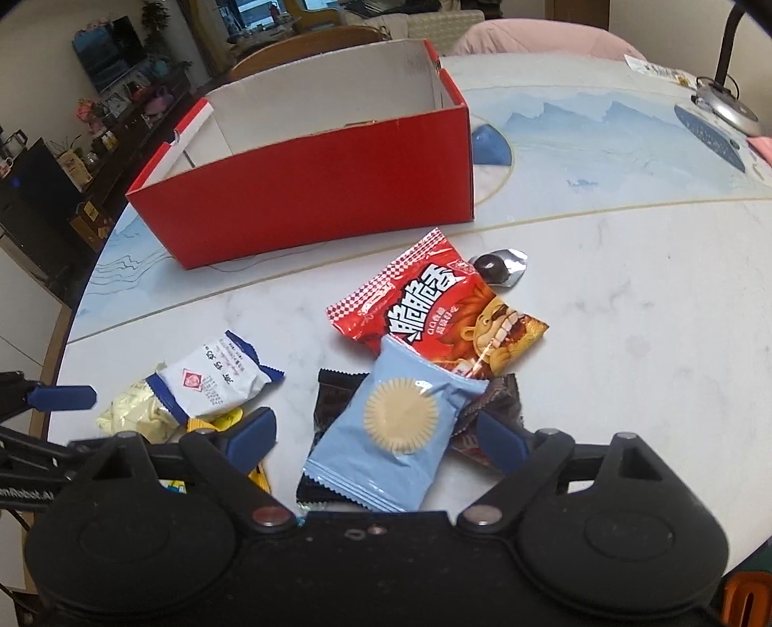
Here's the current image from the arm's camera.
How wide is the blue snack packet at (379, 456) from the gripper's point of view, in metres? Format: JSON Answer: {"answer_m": 0.052}
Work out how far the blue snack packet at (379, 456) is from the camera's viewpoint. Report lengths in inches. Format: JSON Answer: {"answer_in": 6.4}
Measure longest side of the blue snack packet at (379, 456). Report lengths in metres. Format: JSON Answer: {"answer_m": 0.078}
